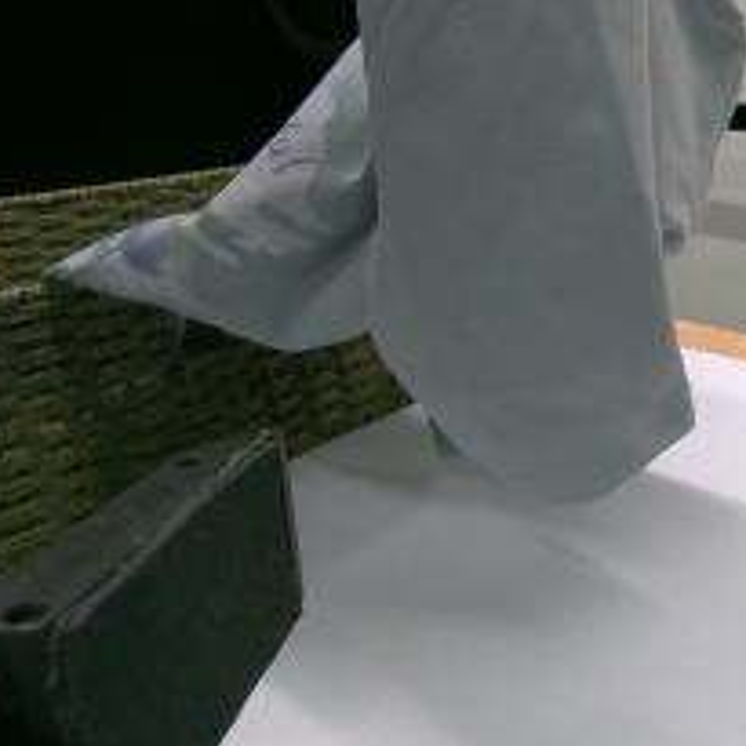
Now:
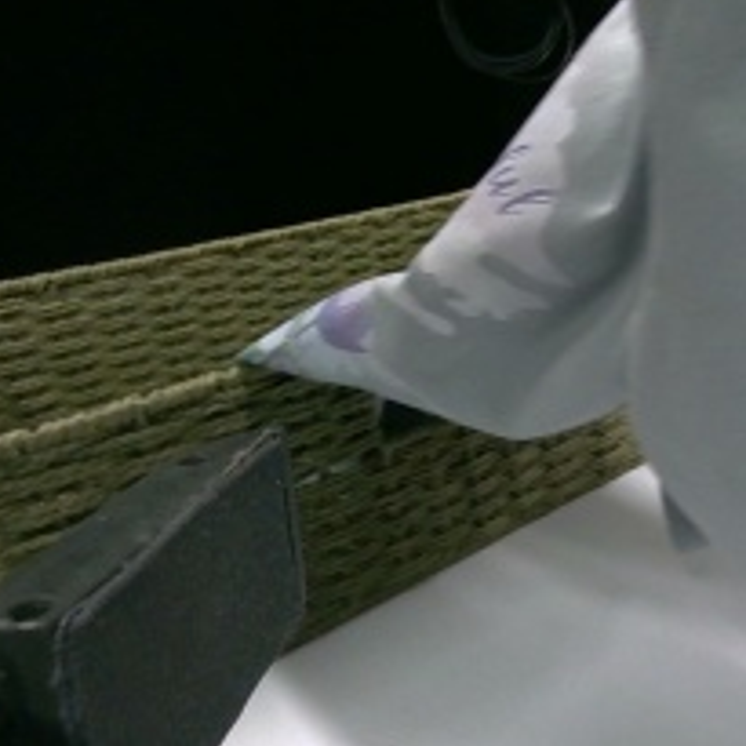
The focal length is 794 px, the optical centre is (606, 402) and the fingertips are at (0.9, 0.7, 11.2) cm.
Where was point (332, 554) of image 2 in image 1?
[139, 458]
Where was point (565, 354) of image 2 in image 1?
[328, 285]
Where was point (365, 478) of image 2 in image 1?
[170, 390]
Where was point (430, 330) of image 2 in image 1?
[218, 260]
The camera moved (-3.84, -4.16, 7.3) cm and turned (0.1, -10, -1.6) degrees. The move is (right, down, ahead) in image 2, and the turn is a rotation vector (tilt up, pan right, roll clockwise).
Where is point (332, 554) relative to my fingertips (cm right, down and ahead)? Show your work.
Same point in image 1: (139, 458)
Lens distortion: small
Corrected for the turn = (139, 458) rotated by (-0.1, 10, 1.6) degrees = (308, 445)
Parallax in y = 445 - 554 = -109 px
Pixels from centre = 445 - 402 = 43 px
Depth = (focal length * move down - pixels from centre * move ahead) / parallax = (794 * (-4.16) - 43 * 7.3) / (-109) = (-3303.04 - 313.9) / (-109) = -3616.94 / (-109) = 33.2 cm
Right of the camera = (x - centre x) * depth / focal length = (332 - 606) * 33.2 / 794 = -11.5 cm
Down from the camera = (y - centre y) * depth / focal length = (554 - 402) * 33.2 / 794 = 6.4 cm
From the fingertips = (right, down, depth) - fingertips = (-11.5, 6.4, 33.2) - (0.9, 0.7, 11.2) = (-12.4, 5.7, 22.0) cm
Would closing now pinch that exact spot? no
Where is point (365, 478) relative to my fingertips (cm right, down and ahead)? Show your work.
Same point in image 1: (170, 390)
Lens distortion: small
Corrected for the turn = (170, 390) rotated by (-0.1, 10, 1.6) degrees = (337, 383)
Parallax in y = 383 - 478 = -95 px
Pixels from centre = 383 - 402 = -19 px
Depth = (focal length * move down - pixels from centre * move ahead) / parallax = (794 * (-4.16) - (-19) * 7.3) / (-95) = (-3303.04 - (-138.7)) / (-95) = -3164.34 / (-95) = 33.3 cm
Right of the camera = (x - centre x) * depth / focal length = (365 - 606) * 33.3 / 794 = -10.1 cm
Down from the camera = (y - centre y) * depth / focal length = (478 - 402) * 33.3 / 794 = 3.2 cm
From the fingertips = (right, down, depth) - fingertips = (-10.1, 3.2, 33.3) - (0.9, 0.7, 11.2) = (-11.0, 2.5, 22.1) cm
Would closing now pinch that exact spot? no
